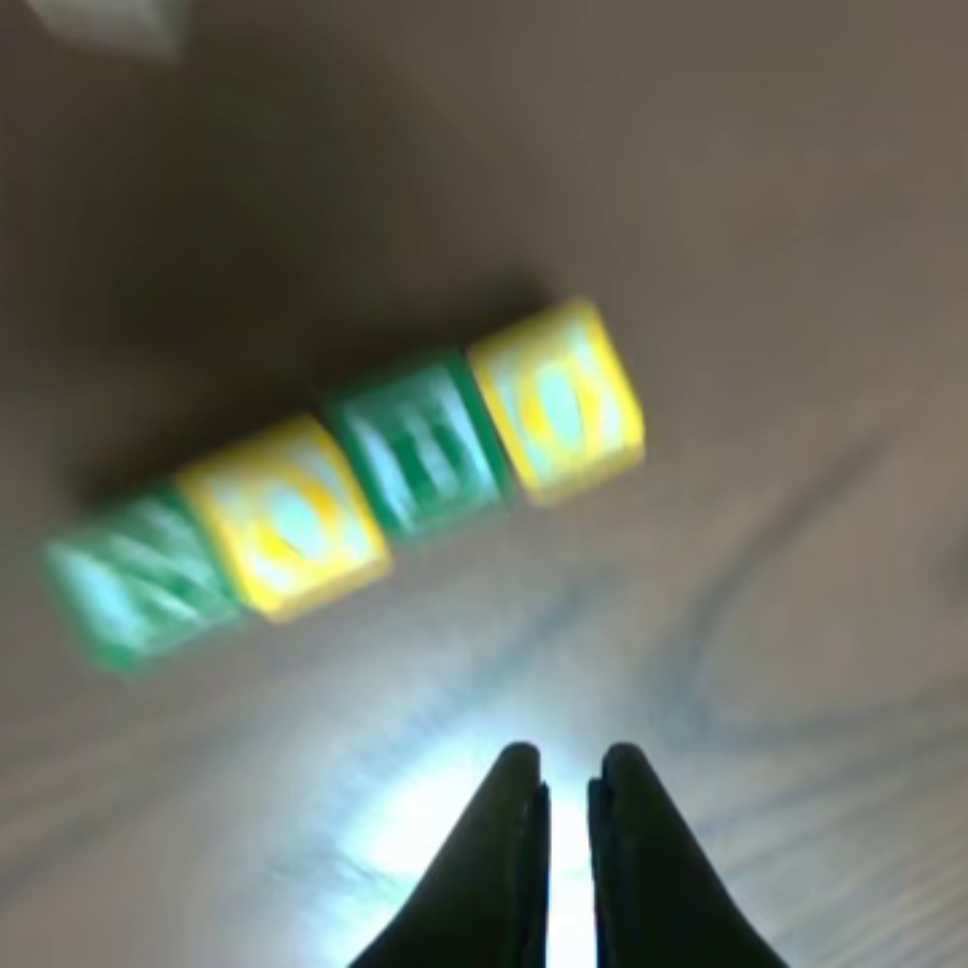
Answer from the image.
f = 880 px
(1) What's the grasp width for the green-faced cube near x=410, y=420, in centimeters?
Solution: Around 2.9 cm.
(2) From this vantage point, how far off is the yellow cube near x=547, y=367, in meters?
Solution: Around 0.184 m.
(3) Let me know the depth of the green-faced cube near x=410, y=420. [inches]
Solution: Around 7.0 in.
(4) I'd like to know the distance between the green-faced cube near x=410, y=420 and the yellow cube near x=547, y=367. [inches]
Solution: Around 1.2 in.
